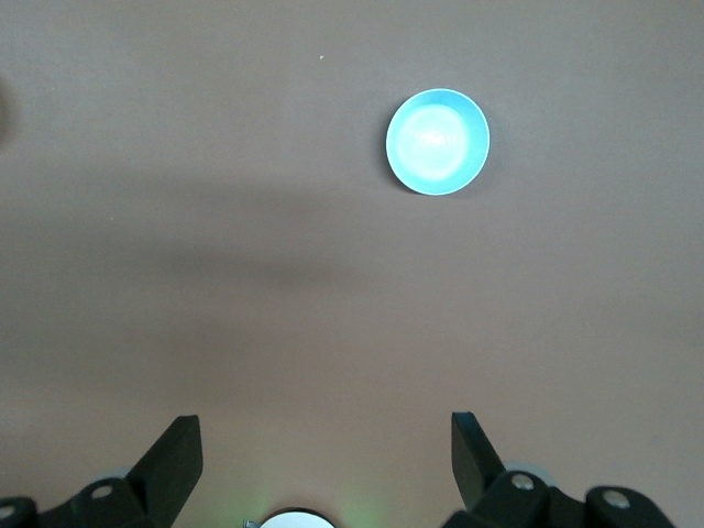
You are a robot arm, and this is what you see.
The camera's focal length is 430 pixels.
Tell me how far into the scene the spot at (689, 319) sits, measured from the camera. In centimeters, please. 58.3 centimeters
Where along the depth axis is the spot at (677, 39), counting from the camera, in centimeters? 49.4 centimeters
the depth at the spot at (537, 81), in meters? 0.510 meters
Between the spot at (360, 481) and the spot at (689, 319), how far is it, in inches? 20.9 inches
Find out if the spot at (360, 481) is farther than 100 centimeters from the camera no
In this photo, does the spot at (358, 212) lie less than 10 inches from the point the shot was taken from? no
